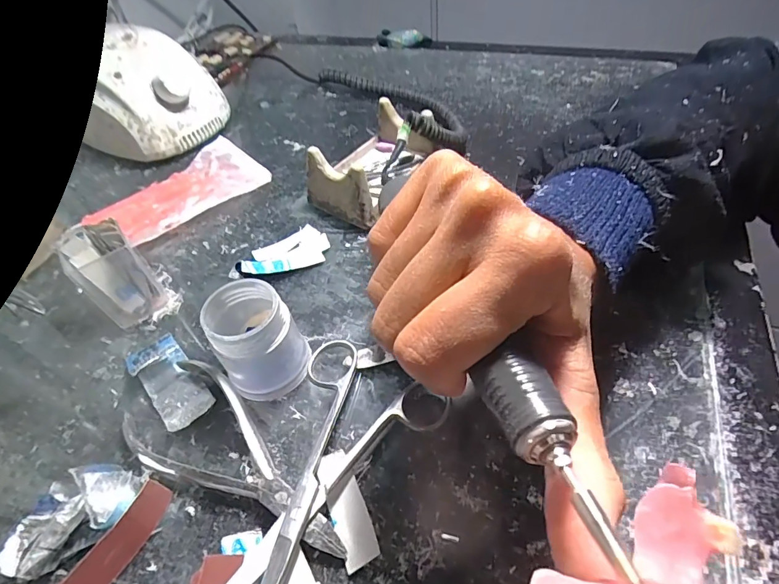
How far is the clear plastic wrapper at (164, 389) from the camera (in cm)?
23.1
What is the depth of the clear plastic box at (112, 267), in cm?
25.6
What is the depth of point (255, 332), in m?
0.20
